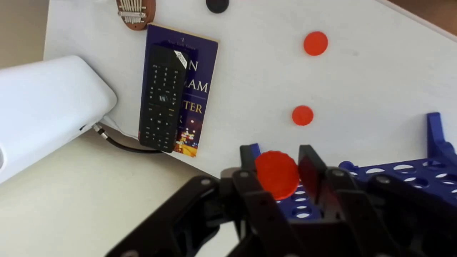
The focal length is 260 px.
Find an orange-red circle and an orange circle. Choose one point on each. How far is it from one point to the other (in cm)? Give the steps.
Orange-red circle: pixel (276, 167), depth: about 16.5 cm
Orange circle: pixel (316, 40), depth: about 35.5 cm
Gap in the image plane: about 17.0 cm
Depth gap = 35.5 - 16.5 = 19.0 cm
Distance = sqrt(gap in the image plane^2 + depth gap^2) = sqrt(17.0^2 + 19.0^2) = 25.5 cm
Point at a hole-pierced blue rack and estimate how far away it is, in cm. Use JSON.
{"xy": [429, 173], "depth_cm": 30.9}
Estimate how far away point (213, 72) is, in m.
0.395
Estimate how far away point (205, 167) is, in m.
0.462
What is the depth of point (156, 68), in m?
0.363
